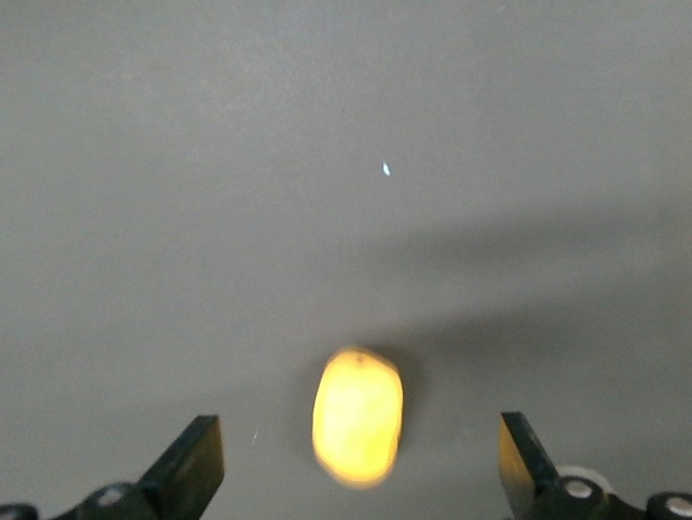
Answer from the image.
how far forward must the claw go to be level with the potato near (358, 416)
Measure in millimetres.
128 millimetres along the approach axis.

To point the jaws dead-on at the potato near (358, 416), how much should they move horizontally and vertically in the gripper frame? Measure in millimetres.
You'd move 11 millimetres left and 43 millimetres down.

